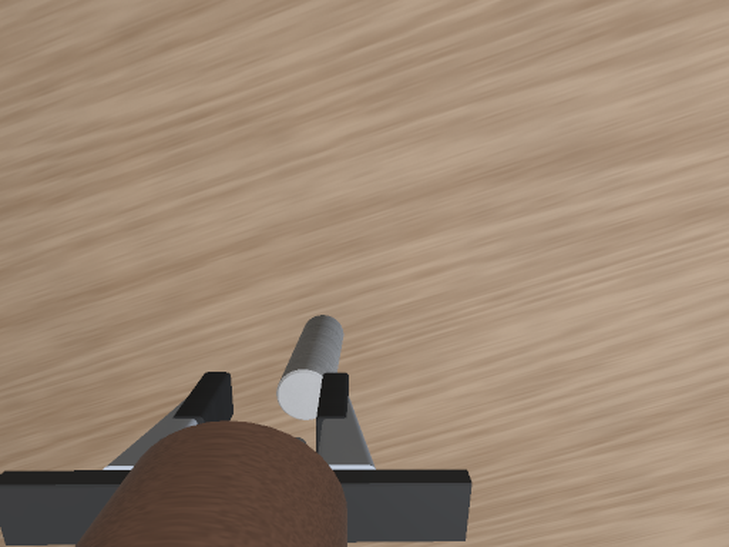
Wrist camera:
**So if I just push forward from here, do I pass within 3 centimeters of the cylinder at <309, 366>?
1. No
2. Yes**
2.

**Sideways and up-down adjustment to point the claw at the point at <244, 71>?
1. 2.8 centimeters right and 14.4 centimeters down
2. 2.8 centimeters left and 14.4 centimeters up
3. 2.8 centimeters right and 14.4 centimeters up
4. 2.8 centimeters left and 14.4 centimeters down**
2.

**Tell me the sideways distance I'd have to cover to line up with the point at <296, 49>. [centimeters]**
0.2 centimeters right

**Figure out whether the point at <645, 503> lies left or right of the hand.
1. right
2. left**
1.

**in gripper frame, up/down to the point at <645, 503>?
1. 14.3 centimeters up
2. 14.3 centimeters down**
2.

